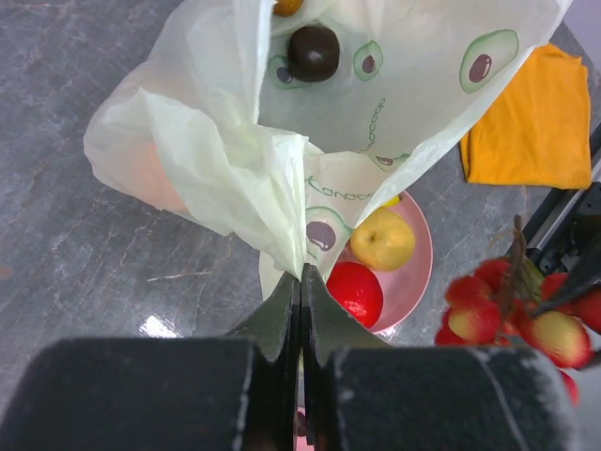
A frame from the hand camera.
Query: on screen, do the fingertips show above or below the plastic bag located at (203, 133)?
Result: below
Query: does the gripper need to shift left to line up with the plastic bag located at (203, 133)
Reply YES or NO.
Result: YES
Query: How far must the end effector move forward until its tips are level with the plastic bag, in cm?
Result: 3.8
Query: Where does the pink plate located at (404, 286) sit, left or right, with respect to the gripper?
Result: right
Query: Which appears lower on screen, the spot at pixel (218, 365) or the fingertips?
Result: the spot at pixel (218, 365)
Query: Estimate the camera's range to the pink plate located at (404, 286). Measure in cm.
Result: 47.7
